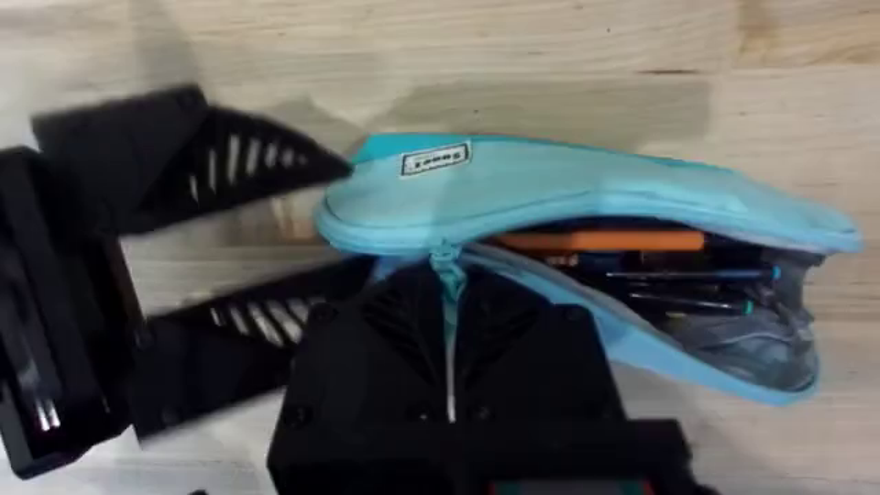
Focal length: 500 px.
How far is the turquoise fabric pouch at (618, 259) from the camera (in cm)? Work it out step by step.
Physical size: about 22.0 cm
Opposite edges: (323, 201), (800, 296)
Size in pixels = sqrt((800 - 323)^2 + (296 - 201)^2) = 486 px
Depth = focal length * physical size / size in pixels = 500 * 22.0 / 486 = 22.6 cm
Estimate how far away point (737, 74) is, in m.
0.26
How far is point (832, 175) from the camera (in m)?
0.27
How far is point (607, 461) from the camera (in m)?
0.10
